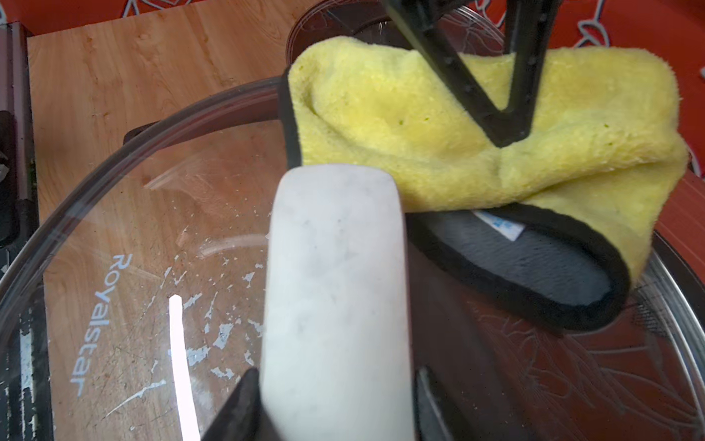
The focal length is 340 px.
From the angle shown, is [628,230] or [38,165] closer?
[628,230]

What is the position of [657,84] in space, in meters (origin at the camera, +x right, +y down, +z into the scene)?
(0.129, -0.054, 0.144)

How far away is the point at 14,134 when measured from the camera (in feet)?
1.366

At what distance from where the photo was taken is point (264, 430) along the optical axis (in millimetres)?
78

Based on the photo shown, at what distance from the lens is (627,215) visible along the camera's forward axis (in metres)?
0.157

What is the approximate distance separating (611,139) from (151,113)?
51.7 centimetres

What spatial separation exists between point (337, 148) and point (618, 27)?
1.691ft

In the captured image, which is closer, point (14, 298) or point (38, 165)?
point (14, 298)

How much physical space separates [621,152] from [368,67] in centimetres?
11.4

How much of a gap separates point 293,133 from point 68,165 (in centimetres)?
40.8

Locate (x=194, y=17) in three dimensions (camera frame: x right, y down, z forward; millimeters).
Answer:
(-286, -343, 571)

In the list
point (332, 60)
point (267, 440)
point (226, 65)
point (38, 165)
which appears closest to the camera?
point (267, 440)

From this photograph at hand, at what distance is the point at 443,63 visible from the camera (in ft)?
0.435

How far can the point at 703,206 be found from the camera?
401 mm

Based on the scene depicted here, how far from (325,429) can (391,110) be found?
0.124m

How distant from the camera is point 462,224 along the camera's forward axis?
0.170m

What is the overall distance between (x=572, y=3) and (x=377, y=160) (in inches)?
20.72

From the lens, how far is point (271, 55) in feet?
1.769

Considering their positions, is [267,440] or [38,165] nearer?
[267,440]

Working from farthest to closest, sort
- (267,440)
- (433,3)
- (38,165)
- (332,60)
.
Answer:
1. (38,165)
2. (332,60)
3. (433,3)
4. (267,440)

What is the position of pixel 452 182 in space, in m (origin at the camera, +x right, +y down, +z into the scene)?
(0.045, -0.017, 0.154)

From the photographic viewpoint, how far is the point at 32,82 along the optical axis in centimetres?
46.1

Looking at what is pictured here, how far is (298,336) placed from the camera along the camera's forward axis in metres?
0.084
